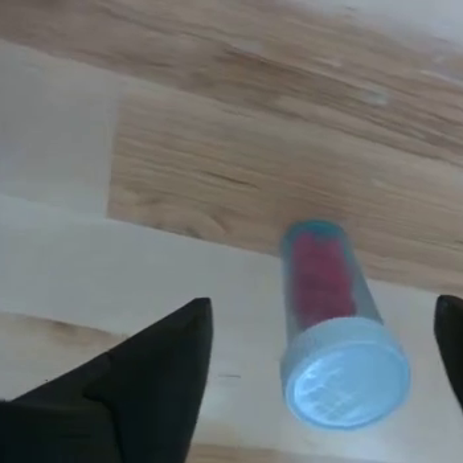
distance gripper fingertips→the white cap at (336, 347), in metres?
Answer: 0.029
